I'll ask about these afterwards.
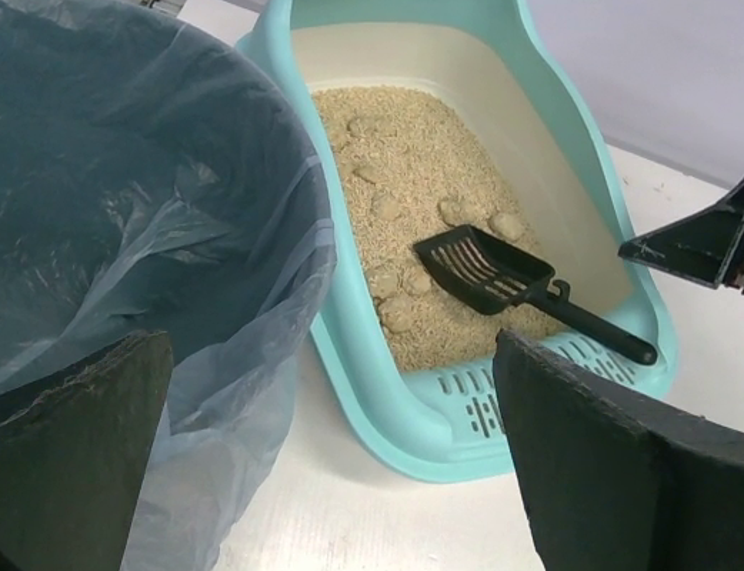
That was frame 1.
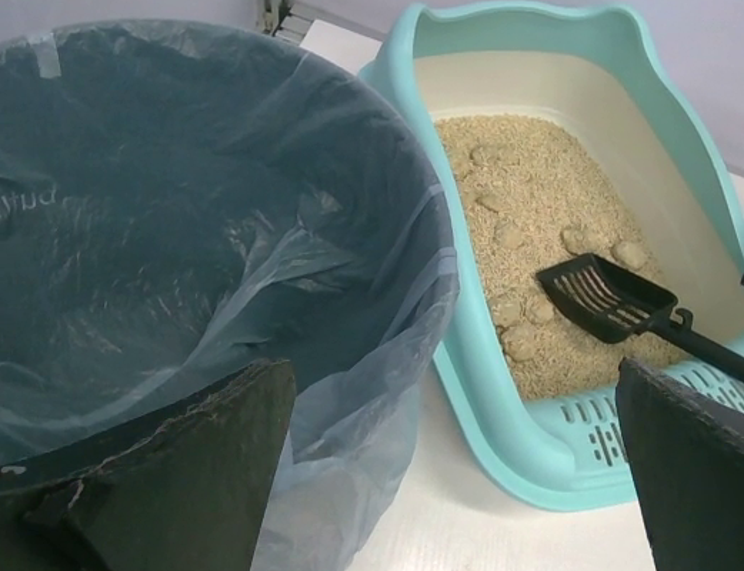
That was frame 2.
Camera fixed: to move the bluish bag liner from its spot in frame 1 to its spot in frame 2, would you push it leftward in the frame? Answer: no
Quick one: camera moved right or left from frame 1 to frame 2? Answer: left
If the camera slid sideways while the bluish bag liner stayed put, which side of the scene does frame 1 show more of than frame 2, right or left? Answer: right
